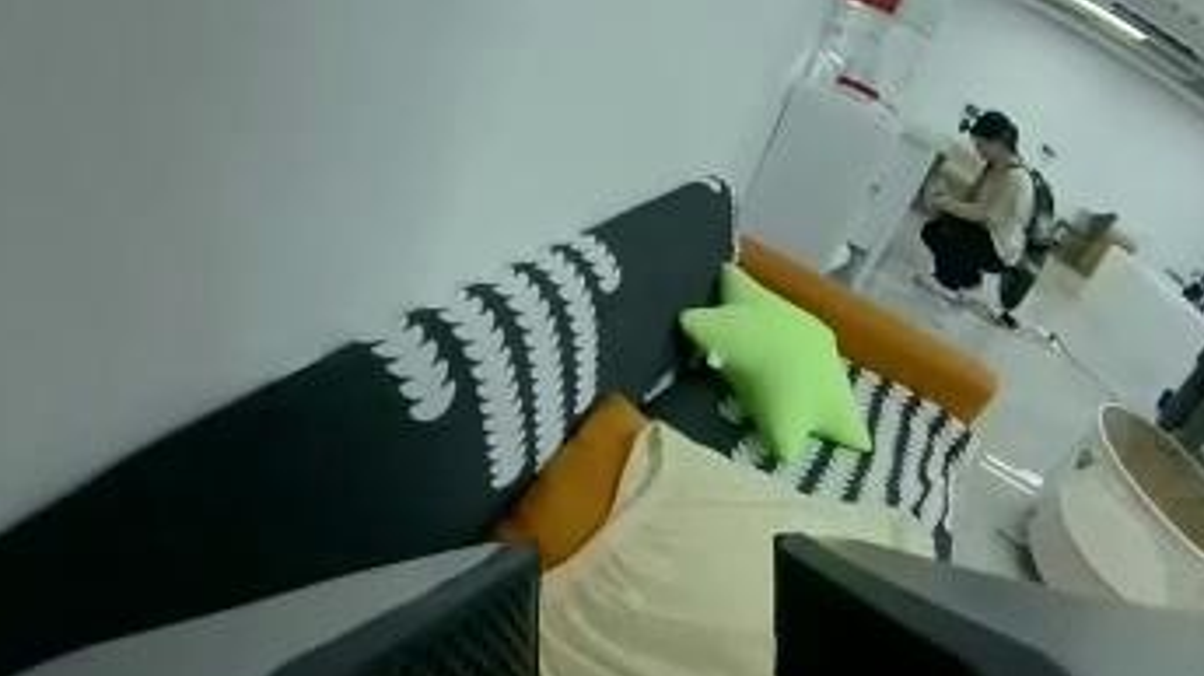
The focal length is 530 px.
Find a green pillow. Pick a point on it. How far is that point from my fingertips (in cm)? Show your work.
Where the fingertips would meet: at (686, 525), depth: about 11.0 cm
Green pillow: at (771, 352), depth: about 79.0 cm
Ahead = object depth - fingertip depth = 79.0 - 11.0 = 68.0 cm
Right of the fingertips: about 17.7 cm
Down from the fingertips: about 5.3 cm
Total distance = sqrt(ahead^2 + right^2 + down^2) = sqrt(68.0^2 + 17.7^2 + 5.3^2) = 70.5 cm
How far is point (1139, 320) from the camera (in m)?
3.279
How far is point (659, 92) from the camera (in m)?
0.622
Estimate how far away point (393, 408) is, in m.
0.352
